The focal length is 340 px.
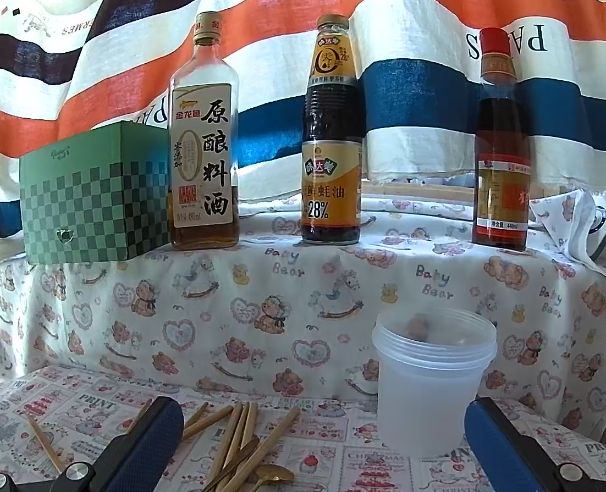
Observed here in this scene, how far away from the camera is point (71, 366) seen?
1.118 ft

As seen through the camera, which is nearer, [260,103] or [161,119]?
[260,103]

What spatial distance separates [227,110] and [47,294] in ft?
1.006

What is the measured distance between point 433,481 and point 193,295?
26.3 cm

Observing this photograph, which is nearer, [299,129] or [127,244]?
[127,244]

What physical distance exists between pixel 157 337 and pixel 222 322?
75 millimetres

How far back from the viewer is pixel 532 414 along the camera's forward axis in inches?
9.82

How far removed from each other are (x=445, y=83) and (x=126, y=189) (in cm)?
30.5

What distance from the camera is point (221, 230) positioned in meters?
0.321

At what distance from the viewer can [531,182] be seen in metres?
0.293

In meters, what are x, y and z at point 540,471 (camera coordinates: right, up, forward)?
(0.056, -0.050, 0.051)

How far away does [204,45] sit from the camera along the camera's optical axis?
0.302 meters

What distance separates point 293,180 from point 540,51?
31.4 centimetres

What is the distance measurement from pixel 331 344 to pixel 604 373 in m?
0.332

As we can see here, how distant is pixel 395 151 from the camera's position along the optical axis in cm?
27.7

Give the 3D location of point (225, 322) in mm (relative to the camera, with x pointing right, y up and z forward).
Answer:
(-75, -72, 310)

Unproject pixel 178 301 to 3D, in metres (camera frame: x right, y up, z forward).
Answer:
(-0.121, -0.051, 0.310)

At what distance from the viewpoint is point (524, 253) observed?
0.282m

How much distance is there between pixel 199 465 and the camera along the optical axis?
0.688 ft

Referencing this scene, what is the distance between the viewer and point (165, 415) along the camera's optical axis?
86mm

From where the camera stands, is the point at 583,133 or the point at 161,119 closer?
the point at 583,133
